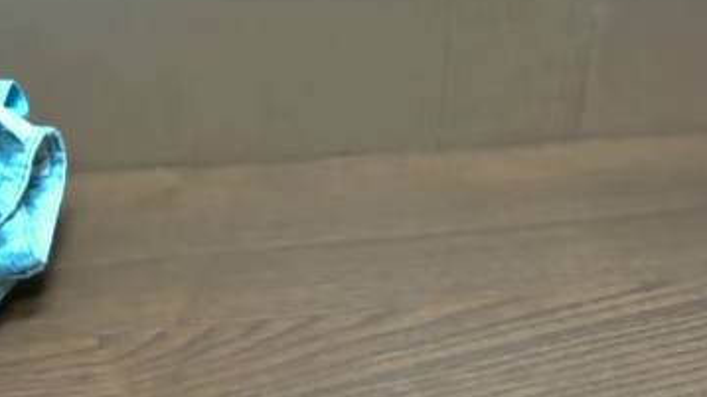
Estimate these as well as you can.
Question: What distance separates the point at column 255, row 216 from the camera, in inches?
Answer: The depth is 20.6 inches.

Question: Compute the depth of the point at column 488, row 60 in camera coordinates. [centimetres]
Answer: Roughly 61.6 centimetres.

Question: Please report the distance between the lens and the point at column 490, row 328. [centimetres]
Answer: It's roughly 39.2 centimetres from the lens.

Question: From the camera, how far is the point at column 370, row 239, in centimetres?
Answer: Roughly 49.0 centimetres from the viewpoint.

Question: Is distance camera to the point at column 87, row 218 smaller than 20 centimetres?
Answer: No

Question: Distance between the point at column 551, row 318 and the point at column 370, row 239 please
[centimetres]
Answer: Just about 15.0 centimetres.

